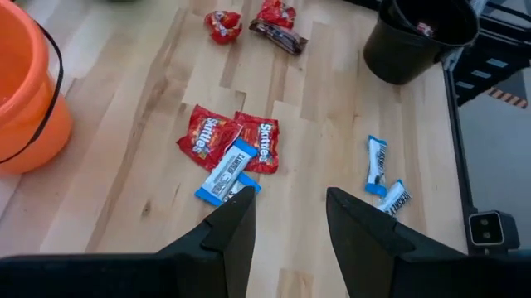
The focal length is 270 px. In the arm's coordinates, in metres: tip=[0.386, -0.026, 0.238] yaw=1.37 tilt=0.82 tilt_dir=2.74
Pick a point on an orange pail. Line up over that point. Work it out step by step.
Orange pail: pixel (36, 117)
Going straight down, the gripper lands at: (234, 251)
Offset right in the image ~ -0.196 m
Offset up in the image ~ 0.102 m
Image right, in the arm's axes = (cos(yaw), sin(yaw)) = (cos(1.37), sin(1.37)) = (0.199, 0.980)
Image up, in the arm's axes = (-sin(yaw), cos(yaw)) = (-0.980, 0.199)
Move = offset right * image right + offset up * image up = -0.196 * (0.199, 0.980) + 0.102 * (-0.980, 0.199) = (-0.139, -0.172) m
New position = tip + move = (0.386, -0.026) + (-0.139, -0.172) = (0.247, -0.198) m
Length of the move = sqrt((-0.139)**2 + (-0.172)**2) = 0.221 m
Lined up before the move (within 0.02 m)? 0.221 >= 0.02, so no
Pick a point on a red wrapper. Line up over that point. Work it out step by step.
Red wrapper: pixel (214, 131)
Going straight down, the gripper lands at: (234, 251)
Offset right in the image ~ -0.038 m
Offset up in the image ~ 0.148 m
Image right, in the arm's axes = (cos(yaw), sin(yaw)) = (cos(1.37), sin(1.37)) = (0.199, 0.980)
Image up, in the arm's axes = (-sin(yaw), cos(yaw)) = (-0.980, 0.199)
Move = offset right * image right + offset up * image up = -0.038 * (0.199, 0.980) + 0.148 * (-0.980, 0.199) = (-0.153, -0.008) m
New position = tip + move = (0.386, -0.026) + (-0.153, -0.008) = (0.233, -0.034) m
Length of the move = sqrt((-0.153)**2 + (-0.008)**2) = 0.153 m
Lined up before the move (within 0.02 m)? 0.153 >= 0.02, so no
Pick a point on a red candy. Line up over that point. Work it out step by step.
Red candy: pixel (277, 13)
Going straight down, the gripper lands at: (234, 251)
Offset right in the image ~ 0.046 m
Offset up in the image ~ 0.379 m
Image right, in the arm's axes = (cos(yaw), sin(yaw)) = (cos(1.37), sin(1.37)) = (0.199, 0.980)
Image up, in the arm's axes = (-sin(yaw), cos(yaw)) = (-0.980, 0.199)
Move = offset right * image right + offset up * image up = 0.046 * (0.199, 0.980) + 0.379 * (-0.980, 0.199) = (-0.362, 0.121) m
New position = tip + move = (0.386, -0.026) + (-0.362, 0.121) = (0.024, 0.095) m
Length of the move = sqrt((-0.362)**2 + 0.121**2) = 0.382 m
Lined up before the move (within 0.02 m)? 0.382 >= 0.02, so no
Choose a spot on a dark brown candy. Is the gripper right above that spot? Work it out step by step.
Dark brown candy: pixel (283, 36)
Going straight down, the gripper lands at: (234, 251)
Offset right in the image ~ 0.058 m
Offset up in the image ~ 0.334 m
Image right, in the arm's axes = (cos(yaw), sin(yaw)) = (cos(1.37), sin(1.37)) = (0.199, 0.980)
Image up, in the arm's axes = (-sin(yaw), cos(yaw)) = (-0.980, 0.199)
Move = offset right * image right + offset up * image up = 0.058 * (0.199, 0.980) + 0.334 * (-0.980, 0.199) = (-0.316, 0.123) m
New position = tip + move = (0.386, -0.026) + (-0.316, 0.123) = (0.070, 0.097) m
Length of the move = sqrt((-0.316)**2 + 0.123**2) = 0.339 m
Lined up (within 0.02 m)? 0.339 >= 0.02, so no
